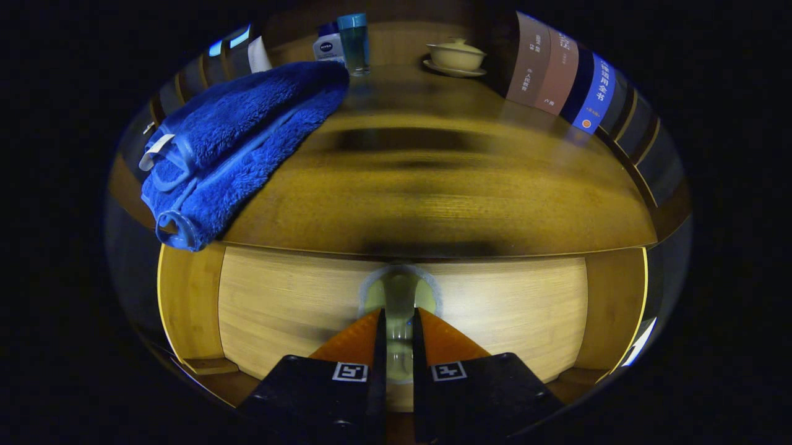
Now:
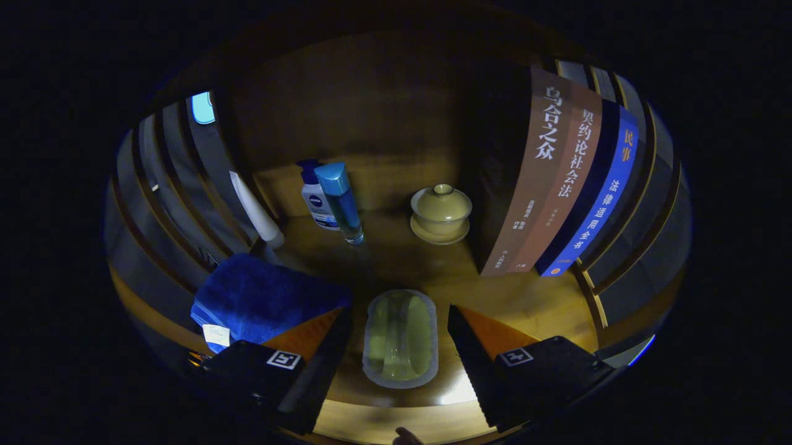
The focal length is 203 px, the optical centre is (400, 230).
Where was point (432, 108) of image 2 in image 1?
out of view
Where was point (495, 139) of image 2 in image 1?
out of view
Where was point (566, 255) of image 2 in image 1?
[591, 105]
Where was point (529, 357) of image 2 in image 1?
on the gripper
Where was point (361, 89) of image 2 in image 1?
out of view
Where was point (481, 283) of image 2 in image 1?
[507, 106]
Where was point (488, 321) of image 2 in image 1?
on the gripper
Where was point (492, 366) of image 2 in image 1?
on the gripper
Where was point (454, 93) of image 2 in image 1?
out of view
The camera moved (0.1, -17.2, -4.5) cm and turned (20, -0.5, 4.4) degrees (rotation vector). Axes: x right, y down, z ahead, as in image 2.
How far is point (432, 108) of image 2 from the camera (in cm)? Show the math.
In image 1: out of view, so can't triangulate
Estimated depth ≈ 21.7 cm
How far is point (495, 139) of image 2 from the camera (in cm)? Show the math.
In image 1: out of view, so can't triangulate
Estimated depth ≈ 16.3 cm
